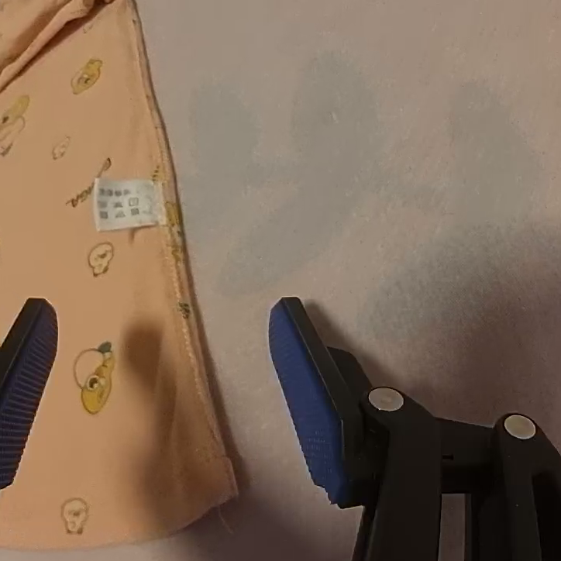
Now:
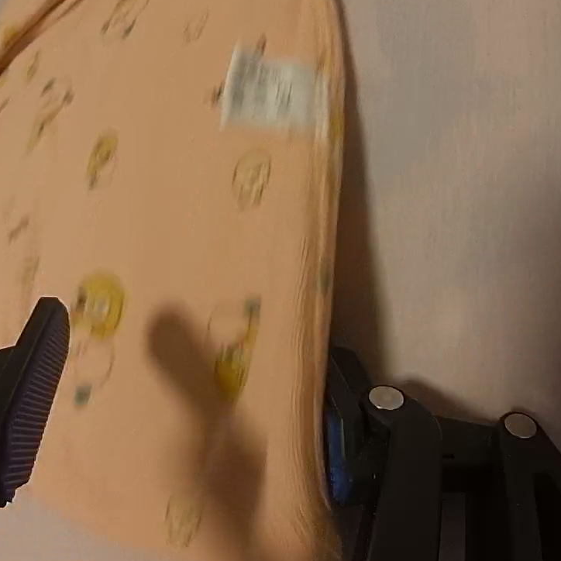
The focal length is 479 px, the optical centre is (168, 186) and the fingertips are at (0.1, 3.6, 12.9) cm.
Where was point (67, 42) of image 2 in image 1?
out of view
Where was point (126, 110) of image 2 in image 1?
[7, 217]
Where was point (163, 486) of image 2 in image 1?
[59, 493]
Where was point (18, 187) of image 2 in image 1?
out of view
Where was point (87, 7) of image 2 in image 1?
out of view
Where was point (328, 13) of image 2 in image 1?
[158, 136]
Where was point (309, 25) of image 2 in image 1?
[145, 146]
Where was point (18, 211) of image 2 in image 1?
out of view
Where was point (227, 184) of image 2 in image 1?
[85, 265]
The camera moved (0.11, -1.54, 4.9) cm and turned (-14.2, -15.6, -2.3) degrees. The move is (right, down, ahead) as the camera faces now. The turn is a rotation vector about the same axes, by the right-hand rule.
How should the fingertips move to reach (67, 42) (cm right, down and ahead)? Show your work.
In image 1: out of view, so can't triangulate
Estimated depth ~ 29.0 cm
Right of the camera ~ -6.4 cm
Down from the camera ~ -9.2 cm
From the fingertips = (right, down, depth) - fingertips = (-6.4, -9.2, 29.0) - (0.1, 3.6, 12.9) = (-6.5, -12.8, 16.1) cm
Would the fingertips close on that exact spot? no
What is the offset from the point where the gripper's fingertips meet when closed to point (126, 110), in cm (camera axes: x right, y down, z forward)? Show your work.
In image 1: (7, 217)
Lens distortion: too large to triangulate
Estimated depth ~ 19.6 cm
Right of the camera = (x - centre x) * depth / focal length = (126 - 168) * 19.6 / 479 = -1.7 cm
Down from the camera = (y - centre y) * depth / focal length = (110 - 186) * 19.6 / 479 = -3.1 cm
From the fingertips = (right, down, depth) - fingertips = (-1.7, -3.1, 19.6) - (0.1, 3.6, 12.9) = (-1.8, -6.7, 6.7) cm
Would the fingertips close on that exact spot? no
